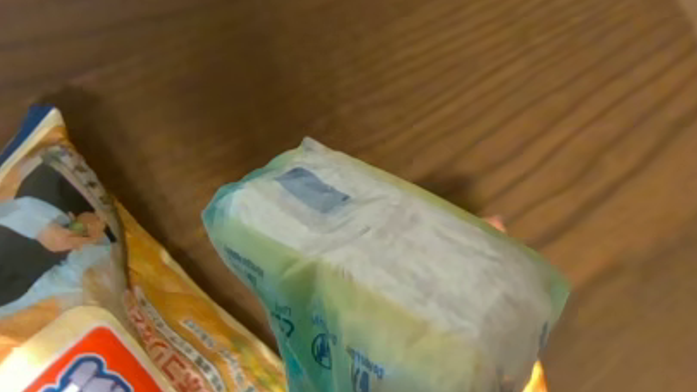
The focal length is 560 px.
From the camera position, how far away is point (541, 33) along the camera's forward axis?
0.849 ft

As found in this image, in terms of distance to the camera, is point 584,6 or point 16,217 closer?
point 16,217

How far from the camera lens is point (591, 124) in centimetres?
25.7

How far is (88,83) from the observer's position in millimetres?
213

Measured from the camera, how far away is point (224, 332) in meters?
0.19

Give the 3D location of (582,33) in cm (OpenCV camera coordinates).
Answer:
(11.5, -8.0, 26.4)

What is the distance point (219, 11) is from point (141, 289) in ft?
0.37

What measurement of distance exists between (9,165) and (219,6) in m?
0.10

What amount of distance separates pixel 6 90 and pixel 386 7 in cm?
14.7

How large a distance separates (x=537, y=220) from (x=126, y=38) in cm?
18.2

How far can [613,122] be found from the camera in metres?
0.26

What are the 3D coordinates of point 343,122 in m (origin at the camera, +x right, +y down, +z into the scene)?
(-0.001, -0.030, 0.231)

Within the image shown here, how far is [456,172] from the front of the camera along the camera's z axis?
23.8 cm

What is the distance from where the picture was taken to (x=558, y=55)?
25.9 cm

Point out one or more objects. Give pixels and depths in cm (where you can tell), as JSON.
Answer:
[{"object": "small orange packet", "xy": [532, 389]}, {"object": "yellow snack bag", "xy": [52, 372], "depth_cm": 14.0}]

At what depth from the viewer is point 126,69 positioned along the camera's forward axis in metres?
0.22

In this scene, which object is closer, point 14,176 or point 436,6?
point 14,176

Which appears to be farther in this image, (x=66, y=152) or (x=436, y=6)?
(x=436, y=6)
